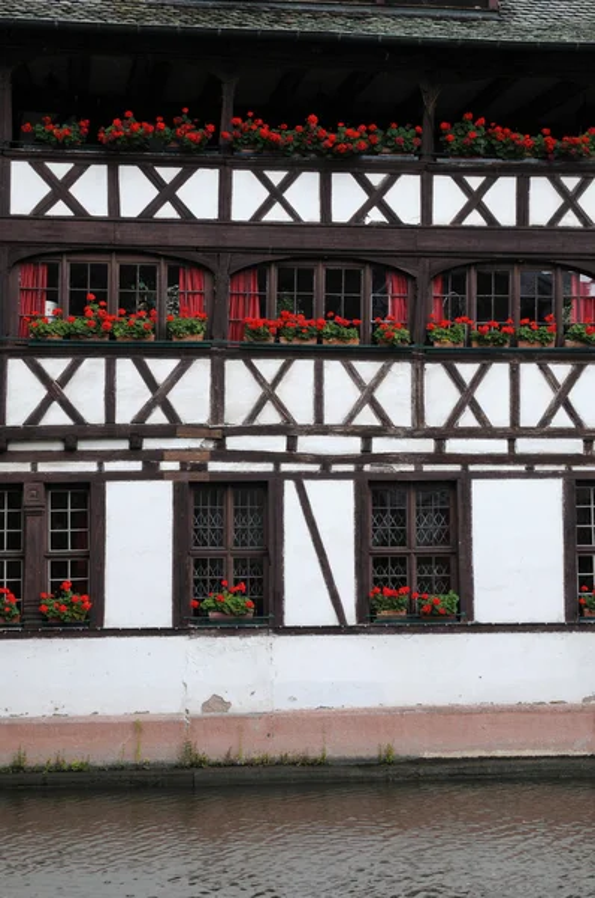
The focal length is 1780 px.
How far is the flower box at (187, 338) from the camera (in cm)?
1973.4
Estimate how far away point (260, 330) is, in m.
19.859
